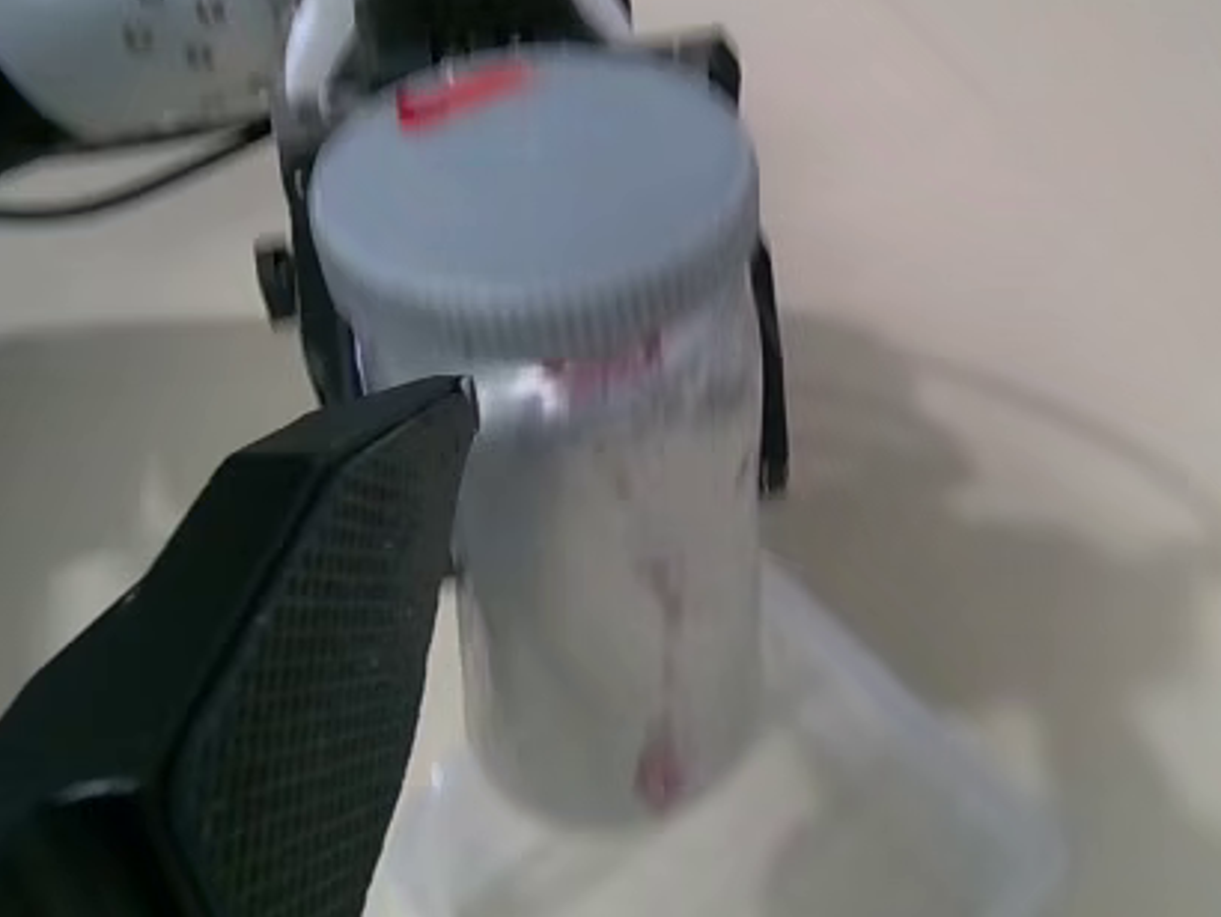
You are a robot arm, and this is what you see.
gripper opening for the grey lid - 5 cm
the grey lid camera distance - 12 cm
